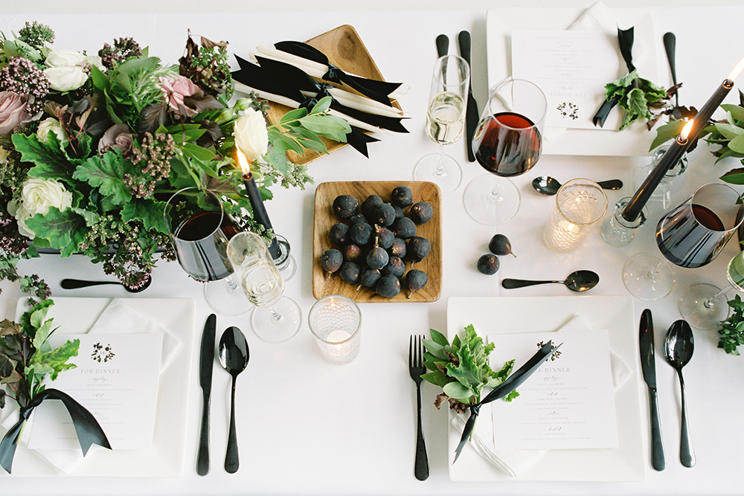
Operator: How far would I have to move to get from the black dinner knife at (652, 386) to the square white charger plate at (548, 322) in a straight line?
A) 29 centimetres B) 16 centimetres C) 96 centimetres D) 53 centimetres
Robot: B)
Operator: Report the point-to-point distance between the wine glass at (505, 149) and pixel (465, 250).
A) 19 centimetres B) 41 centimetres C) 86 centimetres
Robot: A)
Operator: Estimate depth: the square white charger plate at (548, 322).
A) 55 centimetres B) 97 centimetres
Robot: B)
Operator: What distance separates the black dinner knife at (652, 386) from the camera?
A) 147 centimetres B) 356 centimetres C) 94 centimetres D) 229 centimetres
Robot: C)
